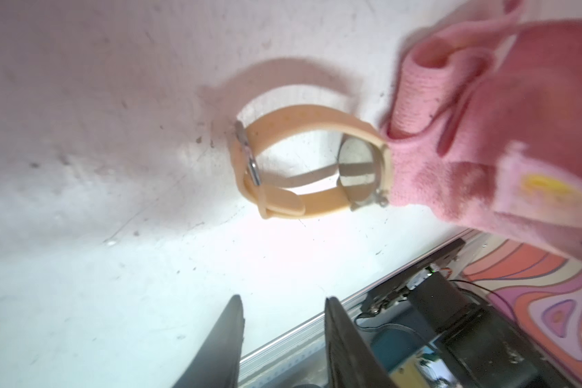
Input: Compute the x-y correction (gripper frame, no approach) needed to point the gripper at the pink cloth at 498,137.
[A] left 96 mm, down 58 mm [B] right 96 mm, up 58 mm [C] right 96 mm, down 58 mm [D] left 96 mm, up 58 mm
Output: [B]
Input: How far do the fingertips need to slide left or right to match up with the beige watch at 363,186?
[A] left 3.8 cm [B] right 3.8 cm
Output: [B]
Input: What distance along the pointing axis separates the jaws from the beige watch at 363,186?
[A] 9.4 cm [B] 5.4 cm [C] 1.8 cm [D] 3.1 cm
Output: [D]
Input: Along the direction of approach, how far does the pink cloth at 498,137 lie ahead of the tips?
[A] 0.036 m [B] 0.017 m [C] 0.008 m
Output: [A]
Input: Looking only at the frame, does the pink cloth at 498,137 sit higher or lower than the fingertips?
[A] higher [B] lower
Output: [A]
